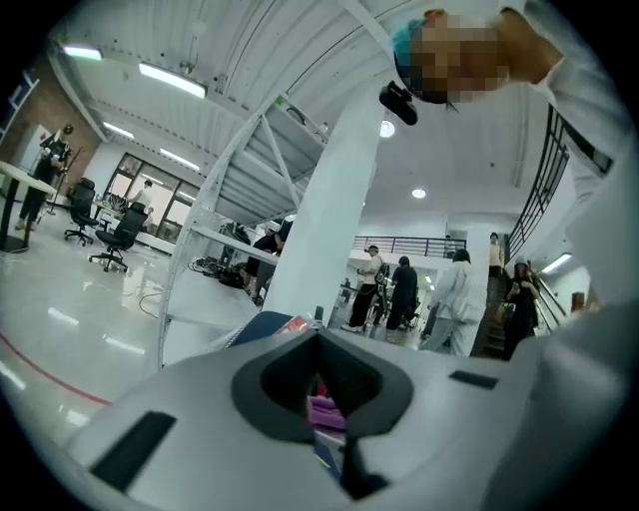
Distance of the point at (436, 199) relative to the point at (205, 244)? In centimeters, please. 813
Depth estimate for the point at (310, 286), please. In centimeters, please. 61
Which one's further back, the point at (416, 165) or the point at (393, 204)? point at (393, 204)
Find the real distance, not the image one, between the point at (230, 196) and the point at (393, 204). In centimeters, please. 653
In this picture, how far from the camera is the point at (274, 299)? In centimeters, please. 63
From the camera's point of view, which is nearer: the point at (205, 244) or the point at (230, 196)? point at (230, 196)
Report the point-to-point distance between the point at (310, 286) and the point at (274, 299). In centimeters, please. 17
